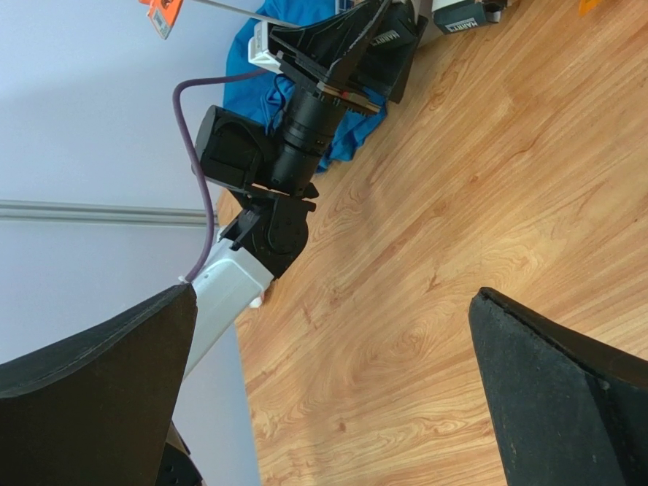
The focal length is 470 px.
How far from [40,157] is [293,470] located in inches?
28.20

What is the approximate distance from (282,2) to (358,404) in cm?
55.5

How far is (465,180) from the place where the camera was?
43.1 cm

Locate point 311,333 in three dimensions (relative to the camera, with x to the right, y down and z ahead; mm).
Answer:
(-17, 134, 697)

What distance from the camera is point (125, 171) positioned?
965mm

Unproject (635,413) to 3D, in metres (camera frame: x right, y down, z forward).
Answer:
(0.044, 0.024, 0.066)

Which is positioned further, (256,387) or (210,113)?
(256,387)

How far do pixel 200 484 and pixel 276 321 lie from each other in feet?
1.218

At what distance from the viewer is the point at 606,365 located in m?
0.082

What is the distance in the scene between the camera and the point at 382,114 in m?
0.537

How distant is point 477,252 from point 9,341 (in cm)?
85.8

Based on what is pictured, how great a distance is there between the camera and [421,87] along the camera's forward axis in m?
0.487

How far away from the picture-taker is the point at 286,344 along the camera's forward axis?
776 millimetres

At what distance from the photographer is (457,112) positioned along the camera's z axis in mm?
442

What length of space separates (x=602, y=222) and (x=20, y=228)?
1.031 metres

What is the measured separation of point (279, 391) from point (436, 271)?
44.2 cm

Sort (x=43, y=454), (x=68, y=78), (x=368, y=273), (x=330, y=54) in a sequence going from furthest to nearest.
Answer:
(x=68, y=78) → (x=368, y=273) → (x=330, y=54) → (x=43, y=454)

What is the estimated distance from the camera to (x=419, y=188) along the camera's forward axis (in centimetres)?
48.9

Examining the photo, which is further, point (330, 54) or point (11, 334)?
point (11, 334)

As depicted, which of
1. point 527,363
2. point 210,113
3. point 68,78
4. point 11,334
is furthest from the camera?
point 11,334

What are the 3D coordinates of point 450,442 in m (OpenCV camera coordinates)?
(0.120, 0.189, 0.444)

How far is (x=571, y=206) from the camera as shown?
0.340 m

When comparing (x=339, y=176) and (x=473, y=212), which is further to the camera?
(x=339, y=176)
